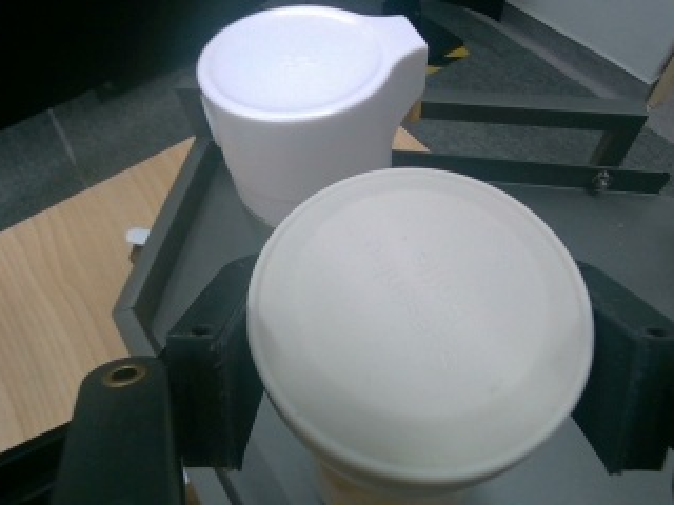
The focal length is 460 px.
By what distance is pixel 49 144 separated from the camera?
1.45 meters

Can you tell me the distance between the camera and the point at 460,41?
1621 mm

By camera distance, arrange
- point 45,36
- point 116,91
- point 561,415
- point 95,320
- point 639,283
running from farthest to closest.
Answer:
1. point 116,91
2. point 45,36
3. point 95,320
4. point 639,283
5. point 561,415

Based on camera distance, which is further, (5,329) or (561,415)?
(5,329)

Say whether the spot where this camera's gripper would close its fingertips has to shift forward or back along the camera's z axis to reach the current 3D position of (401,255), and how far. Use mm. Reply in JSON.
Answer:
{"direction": "back", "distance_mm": 22}

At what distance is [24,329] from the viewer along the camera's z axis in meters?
0.43

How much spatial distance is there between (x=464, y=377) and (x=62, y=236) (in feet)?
1.69

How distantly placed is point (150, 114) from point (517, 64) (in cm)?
124.5

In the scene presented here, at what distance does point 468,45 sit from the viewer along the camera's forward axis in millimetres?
1646

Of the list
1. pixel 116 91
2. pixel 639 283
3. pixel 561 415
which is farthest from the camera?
pixel 116 91

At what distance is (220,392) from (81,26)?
1.63 meters

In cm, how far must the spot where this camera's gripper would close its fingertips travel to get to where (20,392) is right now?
41.5

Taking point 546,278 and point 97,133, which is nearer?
point 546,278

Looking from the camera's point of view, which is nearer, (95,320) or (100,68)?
(95,320)

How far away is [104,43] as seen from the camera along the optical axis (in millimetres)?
1444

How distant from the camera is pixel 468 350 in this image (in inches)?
3.10

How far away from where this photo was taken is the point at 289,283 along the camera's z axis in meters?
0.09

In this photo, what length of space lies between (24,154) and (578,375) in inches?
67.06

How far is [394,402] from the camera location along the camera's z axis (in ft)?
0.24

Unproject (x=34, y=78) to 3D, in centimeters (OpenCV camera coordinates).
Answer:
(-87.7, -50.6, 138.0)

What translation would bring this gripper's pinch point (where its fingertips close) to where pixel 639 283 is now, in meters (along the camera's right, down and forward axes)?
(0.175, 0.013, 0.165)

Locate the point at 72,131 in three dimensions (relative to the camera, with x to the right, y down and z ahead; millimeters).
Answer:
(-822, -378, 1474)

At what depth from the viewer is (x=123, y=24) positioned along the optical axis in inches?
56.86

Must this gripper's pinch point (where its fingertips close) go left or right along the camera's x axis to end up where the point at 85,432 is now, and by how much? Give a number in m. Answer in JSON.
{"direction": "left", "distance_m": 0.048}

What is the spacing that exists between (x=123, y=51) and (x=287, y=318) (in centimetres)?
169.6

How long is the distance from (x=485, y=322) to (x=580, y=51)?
1.80 metres

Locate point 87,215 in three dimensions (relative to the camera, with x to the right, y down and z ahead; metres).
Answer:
(-0.266, -0.039, 0.504)
